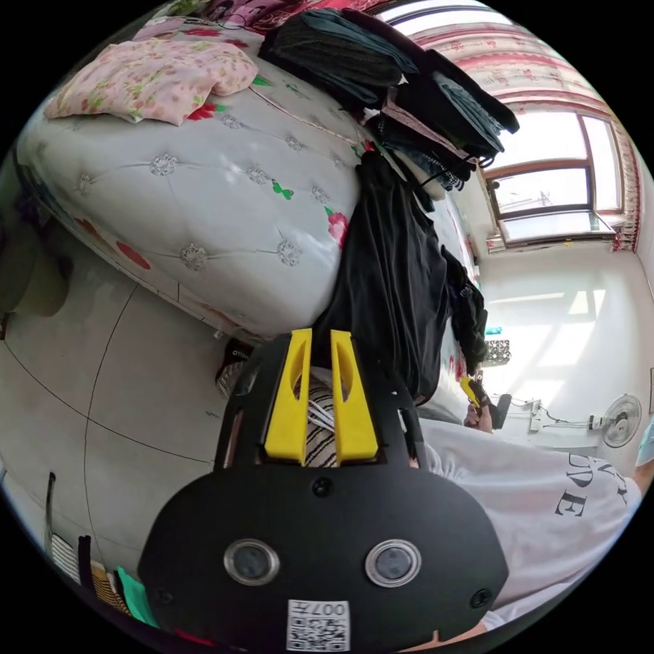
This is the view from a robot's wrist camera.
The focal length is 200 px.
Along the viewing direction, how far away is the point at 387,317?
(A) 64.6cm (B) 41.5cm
(B) 41.5cm
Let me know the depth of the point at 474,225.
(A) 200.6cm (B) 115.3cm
(A) 200.6cm
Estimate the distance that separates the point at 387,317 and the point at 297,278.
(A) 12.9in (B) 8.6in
(B) 8.6in
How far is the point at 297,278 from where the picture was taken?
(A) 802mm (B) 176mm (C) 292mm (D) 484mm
(C) 292mm
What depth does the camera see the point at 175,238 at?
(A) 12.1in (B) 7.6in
(B) 7.6in
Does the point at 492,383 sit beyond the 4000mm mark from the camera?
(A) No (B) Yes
(A) No
